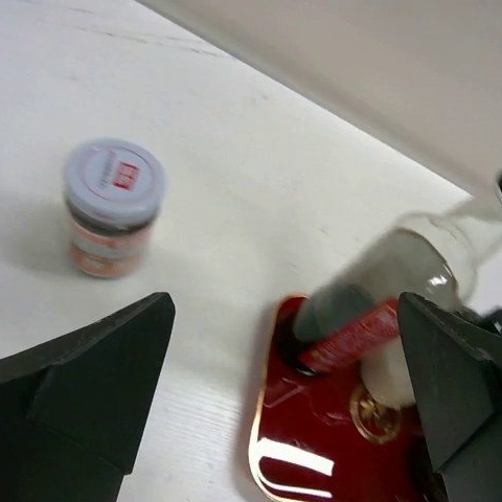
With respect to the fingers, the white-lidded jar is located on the left.
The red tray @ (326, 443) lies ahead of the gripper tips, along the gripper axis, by 0.012 m.
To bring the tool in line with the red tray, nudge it right.
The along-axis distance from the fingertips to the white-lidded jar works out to 0.120 m.
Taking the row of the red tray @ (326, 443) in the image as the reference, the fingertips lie above it.
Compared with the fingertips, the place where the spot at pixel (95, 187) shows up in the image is higher.
